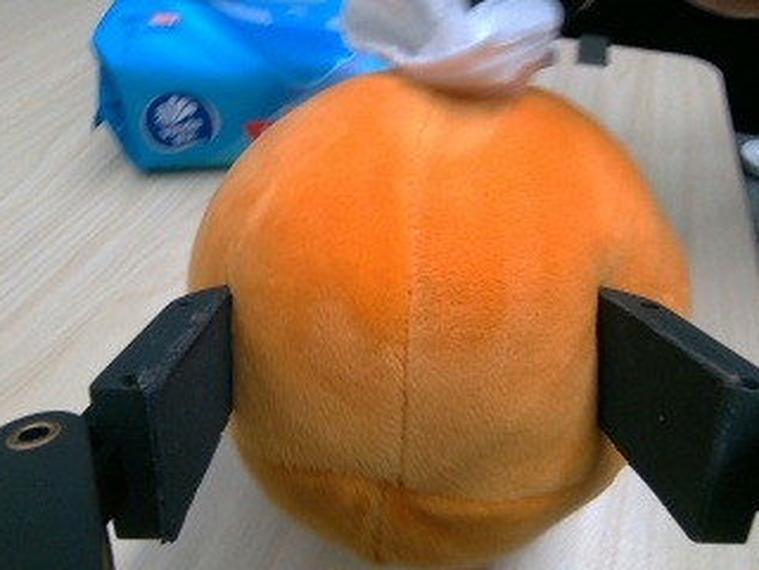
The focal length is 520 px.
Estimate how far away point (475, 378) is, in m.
0.075
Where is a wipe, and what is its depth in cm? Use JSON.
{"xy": [468, 51], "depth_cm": 8.9}
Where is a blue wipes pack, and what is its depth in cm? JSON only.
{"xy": [214, 65], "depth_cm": 23.2}
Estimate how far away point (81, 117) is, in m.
0.312
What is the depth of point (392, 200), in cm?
7.9
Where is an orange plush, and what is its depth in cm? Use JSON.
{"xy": [428, 219], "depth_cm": 7.7}
